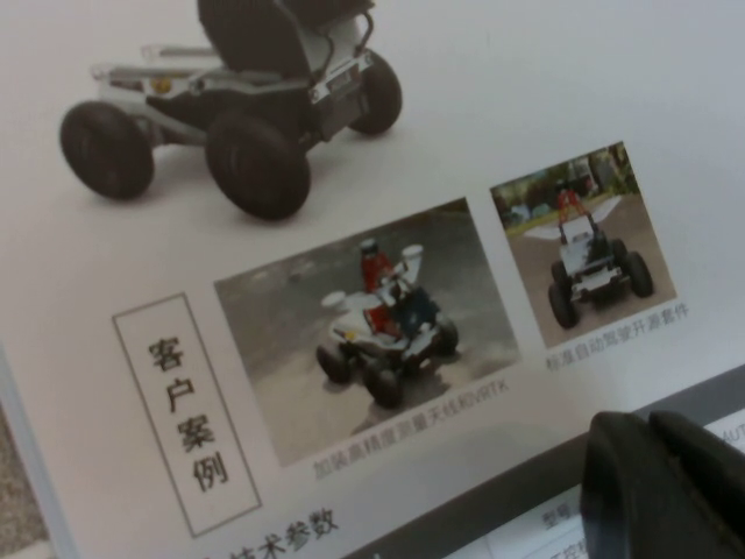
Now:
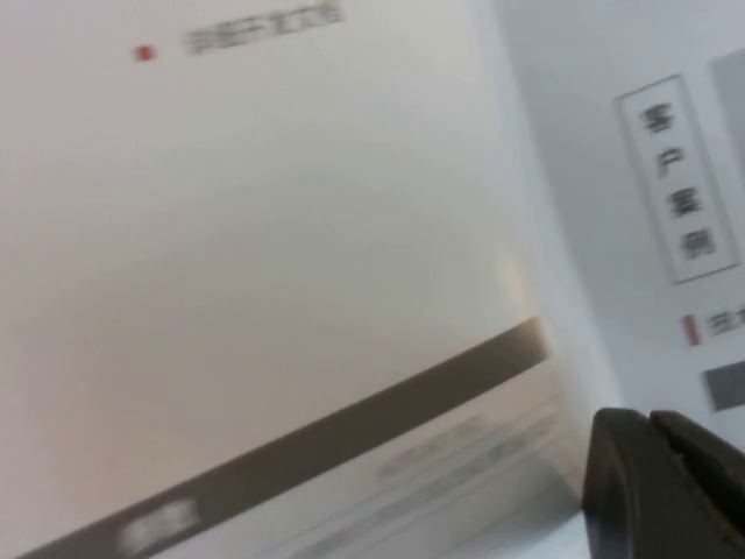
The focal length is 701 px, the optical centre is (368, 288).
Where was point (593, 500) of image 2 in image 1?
on the gripper
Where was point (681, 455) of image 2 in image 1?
on the gripper
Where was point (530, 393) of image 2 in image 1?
out of view
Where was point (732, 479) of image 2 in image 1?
on the gripper
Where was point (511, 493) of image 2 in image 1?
out of view
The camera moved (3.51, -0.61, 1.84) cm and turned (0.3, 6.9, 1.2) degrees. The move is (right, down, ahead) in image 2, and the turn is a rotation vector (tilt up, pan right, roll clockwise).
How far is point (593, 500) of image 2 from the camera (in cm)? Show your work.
Same point in image 1: it moves with the camera, so can't triangulate
Estimated depth ≈ 11.1 cm
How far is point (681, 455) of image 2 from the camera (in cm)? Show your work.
Same point in image 1: it moves with the camera, so can't triangulate
Estimated depth ≈ 9.6 cm
